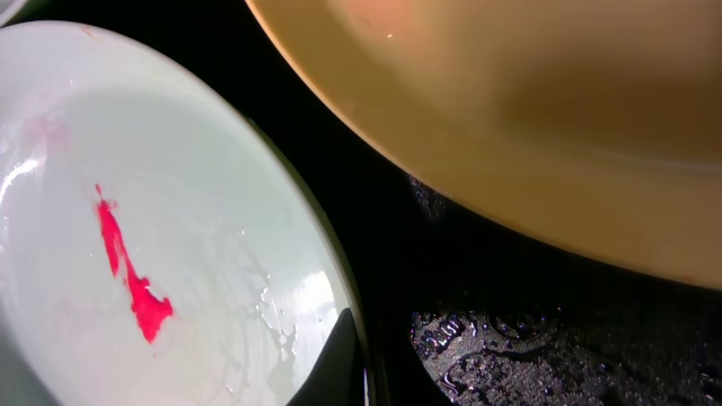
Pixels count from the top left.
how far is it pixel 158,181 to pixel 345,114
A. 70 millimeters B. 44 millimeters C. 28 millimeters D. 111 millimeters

A

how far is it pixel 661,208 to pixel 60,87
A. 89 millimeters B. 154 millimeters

B

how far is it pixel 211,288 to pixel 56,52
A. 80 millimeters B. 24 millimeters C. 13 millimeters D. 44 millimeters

A

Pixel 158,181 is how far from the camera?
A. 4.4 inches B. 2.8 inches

A

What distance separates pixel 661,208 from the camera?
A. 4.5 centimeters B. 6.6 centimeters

B

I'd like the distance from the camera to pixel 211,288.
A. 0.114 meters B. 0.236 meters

A

